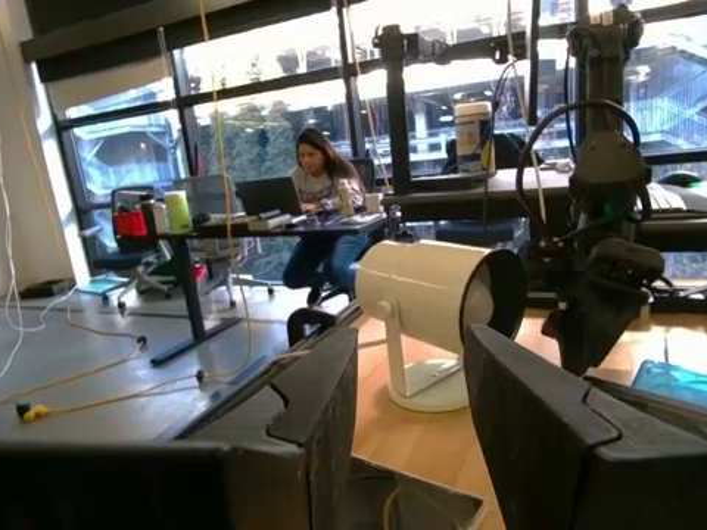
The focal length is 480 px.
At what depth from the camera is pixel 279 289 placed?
3721 mm

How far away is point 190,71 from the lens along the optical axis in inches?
149.07

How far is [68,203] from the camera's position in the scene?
4.408 metres

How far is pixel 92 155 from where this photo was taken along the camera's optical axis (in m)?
4.273

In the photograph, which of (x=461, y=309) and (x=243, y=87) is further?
(x=243, y=87)

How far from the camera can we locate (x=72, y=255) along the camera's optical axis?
443.3cm

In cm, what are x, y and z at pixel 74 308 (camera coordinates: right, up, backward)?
(-242.1, -37.7, -412.6)

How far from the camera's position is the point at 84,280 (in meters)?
4.540

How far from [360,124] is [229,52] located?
121.4 cm

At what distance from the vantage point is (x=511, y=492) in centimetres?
8.2

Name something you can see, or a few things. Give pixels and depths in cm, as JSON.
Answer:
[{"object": "white cylinder", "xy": [435, 317], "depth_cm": 41.7}, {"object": "desk", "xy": [336, 228], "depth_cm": 208.8}]

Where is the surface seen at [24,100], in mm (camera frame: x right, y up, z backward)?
(-2811, 1401, -4068)

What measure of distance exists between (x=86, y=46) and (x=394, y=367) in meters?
4.541

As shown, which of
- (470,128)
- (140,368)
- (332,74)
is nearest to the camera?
(470,128)

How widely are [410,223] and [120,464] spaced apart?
1.172m

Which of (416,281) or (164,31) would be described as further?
(164,31)

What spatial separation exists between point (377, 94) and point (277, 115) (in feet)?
2.681

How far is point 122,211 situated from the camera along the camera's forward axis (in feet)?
8.824
